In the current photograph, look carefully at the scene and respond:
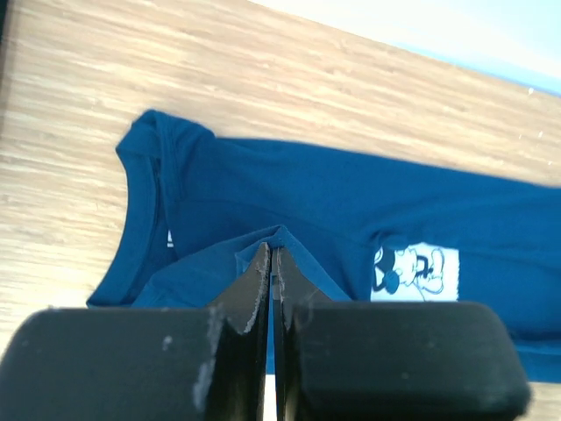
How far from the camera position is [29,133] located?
0.986ft

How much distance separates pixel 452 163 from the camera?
15.37 inches

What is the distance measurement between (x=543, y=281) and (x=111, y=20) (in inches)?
21.55

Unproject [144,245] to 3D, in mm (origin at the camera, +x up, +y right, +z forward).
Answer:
(-29, -124, 309)

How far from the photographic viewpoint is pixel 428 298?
14.56 inches

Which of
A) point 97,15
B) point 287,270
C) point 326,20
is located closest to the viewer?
point 287,270

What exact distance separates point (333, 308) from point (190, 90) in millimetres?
338

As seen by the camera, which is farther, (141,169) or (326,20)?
(326,20)

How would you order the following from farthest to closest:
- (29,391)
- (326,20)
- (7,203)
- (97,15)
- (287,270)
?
(326,20) > (97,15) > (7,203) > (287,270) > (29,391)

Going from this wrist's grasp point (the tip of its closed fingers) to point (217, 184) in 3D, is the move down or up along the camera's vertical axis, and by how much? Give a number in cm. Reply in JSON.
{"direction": "up", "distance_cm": 4.4}

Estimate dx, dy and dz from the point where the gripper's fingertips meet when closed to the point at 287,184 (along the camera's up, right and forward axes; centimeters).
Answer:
(4.6, 0.9, 19.1)

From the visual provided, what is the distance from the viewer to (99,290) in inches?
11.71

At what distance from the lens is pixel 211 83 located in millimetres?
339

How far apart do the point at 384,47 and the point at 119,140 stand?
11.72 inches

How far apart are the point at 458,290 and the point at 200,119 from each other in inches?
13.01

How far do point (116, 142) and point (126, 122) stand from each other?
0.070 feet

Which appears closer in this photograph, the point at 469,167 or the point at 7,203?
the point at 7,203

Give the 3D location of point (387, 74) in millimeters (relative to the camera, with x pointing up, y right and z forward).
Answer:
(153, 119, 381)

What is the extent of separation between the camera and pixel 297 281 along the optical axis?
0.10 meters

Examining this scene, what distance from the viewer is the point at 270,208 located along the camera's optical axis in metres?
0.34

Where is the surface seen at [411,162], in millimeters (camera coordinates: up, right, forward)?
(55, 144, 378)

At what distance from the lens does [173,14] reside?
0.34 metres

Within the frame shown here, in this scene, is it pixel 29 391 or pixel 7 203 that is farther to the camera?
pixel 7 203

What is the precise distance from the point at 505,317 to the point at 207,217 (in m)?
0.35

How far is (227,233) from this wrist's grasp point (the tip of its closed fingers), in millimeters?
181

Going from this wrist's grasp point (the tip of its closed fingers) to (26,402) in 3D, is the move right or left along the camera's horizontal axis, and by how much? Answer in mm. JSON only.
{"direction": "left", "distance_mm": 18}

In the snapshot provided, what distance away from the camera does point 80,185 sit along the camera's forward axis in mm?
306
